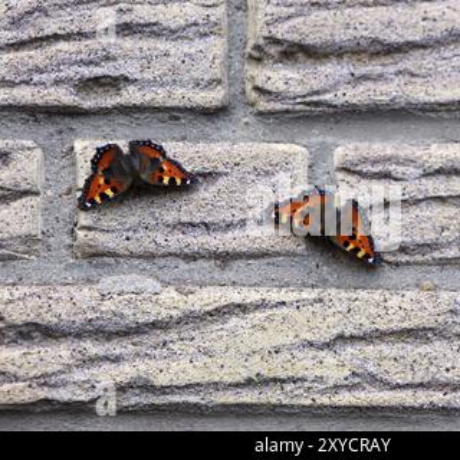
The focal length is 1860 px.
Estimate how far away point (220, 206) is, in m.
0.826
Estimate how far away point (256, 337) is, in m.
0.826
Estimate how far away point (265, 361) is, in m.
0.825
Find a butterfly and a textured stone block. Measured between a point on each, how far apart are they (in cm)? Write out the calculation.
Butterfly: pixel (130, 171), depth ≈ 81.4 cm
Textured stone block: pixel (193, 207), depth ≈ 82.6 cm
Difference across the image ≈ 3.1 cm
Depth difference = 82.6 - 81.4 = 1.2 cm
Total distance = √(difference across the image² + depth difference²) = √(3.1² + 1.2²) = 3.3 cm
